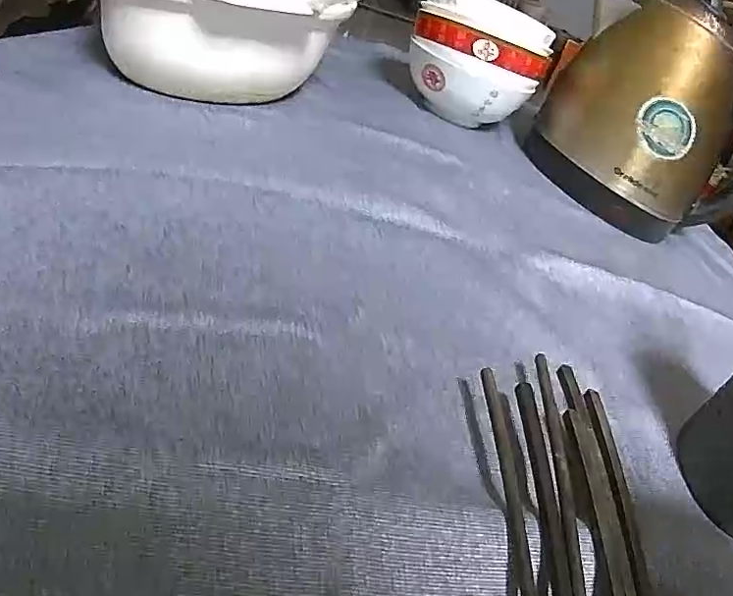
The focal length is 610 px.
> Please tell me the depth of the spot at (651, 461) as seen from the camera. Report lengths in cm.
Around 26.2 cm.
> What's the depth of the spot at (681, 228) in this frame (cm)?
Depth: 58.8 cm.
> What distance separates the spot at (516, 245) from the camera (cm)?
Around 36.7 cm.
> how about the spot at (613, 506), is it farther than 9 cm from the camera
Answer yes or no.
yes
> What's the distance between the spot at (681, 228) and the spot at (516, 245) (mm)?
It's about 336 mm.
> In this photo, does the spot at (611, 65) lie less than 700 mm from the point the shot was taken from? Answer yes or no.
yes
